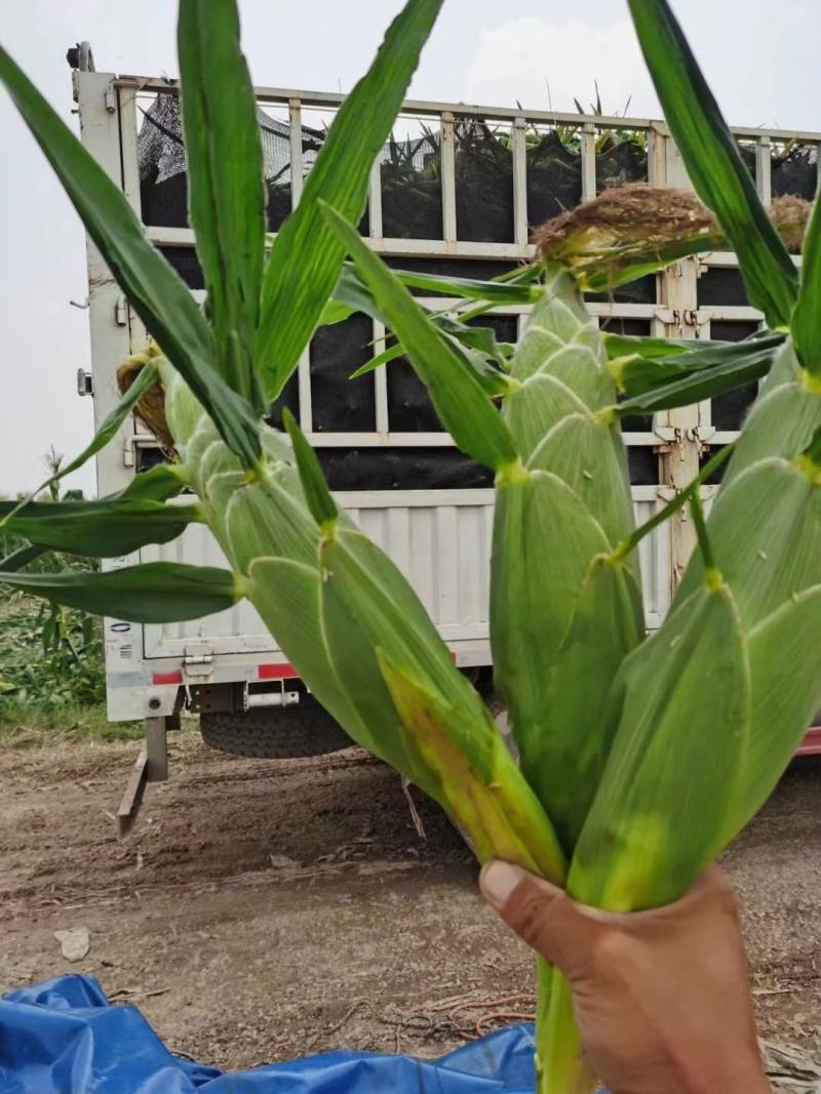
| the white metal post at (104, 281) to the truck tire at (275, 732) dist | 1.5 m |
